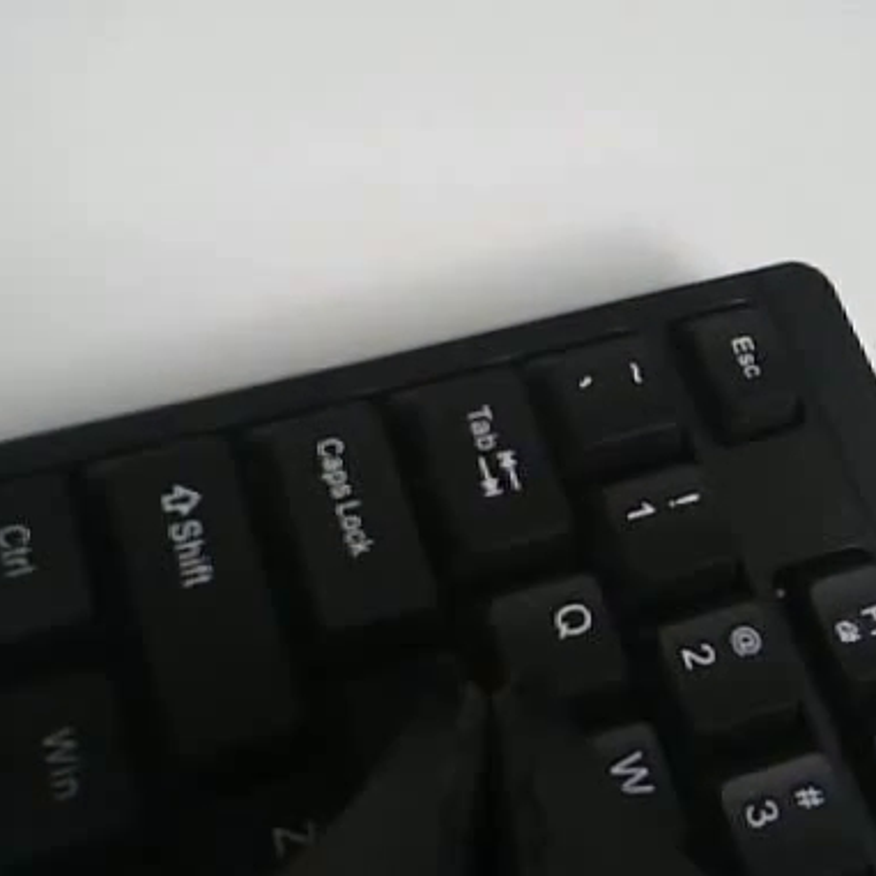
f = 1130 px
### Describe the move, relative to the hand, that would put the fingertips at the keyboard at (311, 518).
Options: 2.0cm right; 2.5cm up; 2.5cm forward | 2.0cm left; 2.5cm up; 2.5cm forward | 2.0cm right; 2.5cm down; 2.5cm forward | 2.0cm left; 2.5cm down; 2.5cm forward
2.0cm left; 2.5cm up; 2.5cm forward

